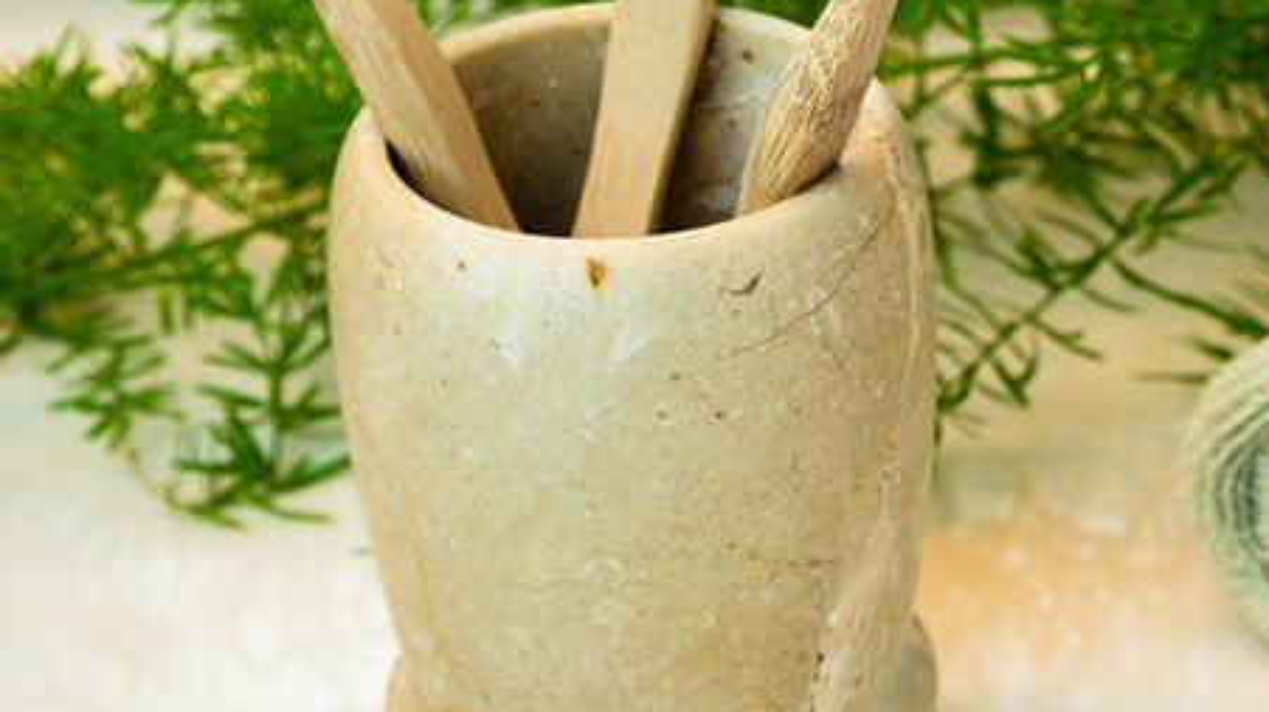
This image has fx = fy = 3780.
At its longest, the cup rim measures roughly 0.073 metres.
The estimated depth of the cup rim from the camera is 0.471 metres.
